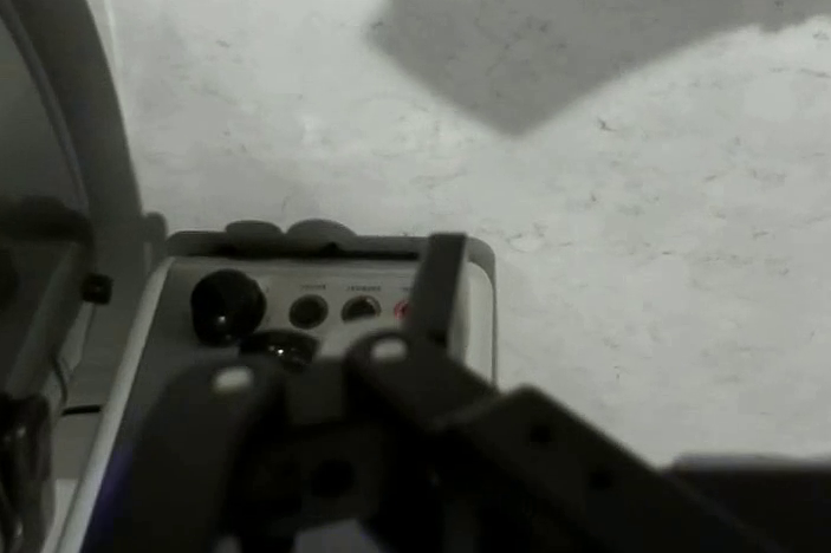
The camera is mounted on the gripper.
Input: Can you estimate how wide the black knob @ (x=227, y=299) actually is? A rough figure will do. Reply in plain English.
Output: A gripper closing on the black knob @ (x=227, y=299) needs an opening of about 3cm.
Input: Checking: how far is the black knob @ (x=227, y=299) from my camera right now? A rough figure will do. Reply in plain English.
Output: Looking through the camera, the black knob @ (x=227, y=299) is about 35cm away.
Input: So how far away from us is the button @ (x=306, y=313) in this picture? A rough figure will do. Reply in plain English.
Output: The button @ (x=306, y=313) appears at a camera distance of 37cm.
